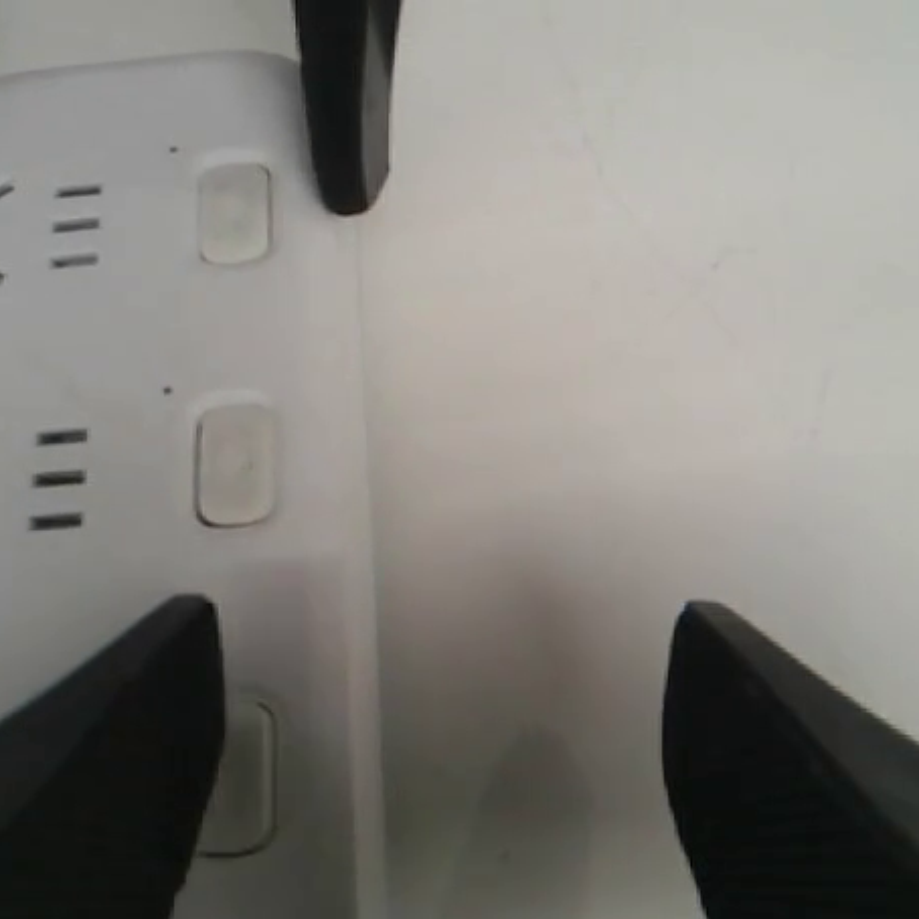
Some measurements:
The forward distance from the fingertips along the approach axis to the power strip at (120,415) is 3.9 centimeters.
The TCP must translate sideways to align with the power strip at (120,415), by 4.7 centimeters left.
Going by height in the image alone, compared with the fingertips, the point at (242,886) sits lower.
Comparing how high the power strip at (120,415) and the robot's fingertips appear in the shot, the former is higher.
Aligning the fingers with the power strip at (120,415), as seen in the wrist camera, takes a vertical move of 2.6 centimeters up.
